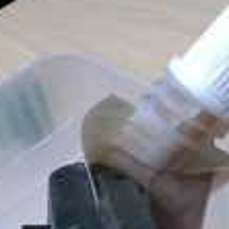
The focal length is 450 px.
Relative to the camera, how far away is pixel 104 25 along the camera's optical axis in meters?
0.499

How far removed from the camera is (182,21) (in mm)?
475

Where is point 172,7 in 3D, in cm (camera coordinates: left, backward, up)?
(-5.8, -50.2, 11.1)

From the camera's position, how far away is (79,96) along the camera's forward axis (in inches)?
12.15

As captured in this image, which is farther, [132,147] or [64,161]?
[64,161]

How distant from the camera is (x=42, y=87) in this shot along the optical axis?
311 mm

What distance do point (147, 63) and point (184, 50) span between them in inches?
1.40

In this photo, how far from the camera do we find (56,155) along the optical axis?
10.77 inches

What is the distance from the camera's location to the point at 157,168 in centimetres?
11.6

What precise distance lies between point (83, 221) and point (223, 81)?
4.0 centimetres

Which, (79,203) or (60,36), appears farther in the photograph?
(60,36)

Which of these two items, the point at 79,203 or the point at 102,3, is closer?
the point at 79,203

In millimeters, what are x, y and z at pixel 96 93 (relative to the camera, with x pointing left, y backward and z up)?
(13, -296, 13)

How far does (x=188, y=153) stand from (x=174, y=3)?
417 millimetres

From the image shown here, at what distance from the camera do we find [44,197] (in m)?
0.244

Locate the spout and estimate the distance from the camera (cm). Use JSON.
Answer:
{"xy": [215, 77], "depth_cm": 9.7}

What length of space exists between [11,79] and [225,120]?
213mm

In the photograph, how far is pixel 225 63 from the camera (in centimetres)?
9.6
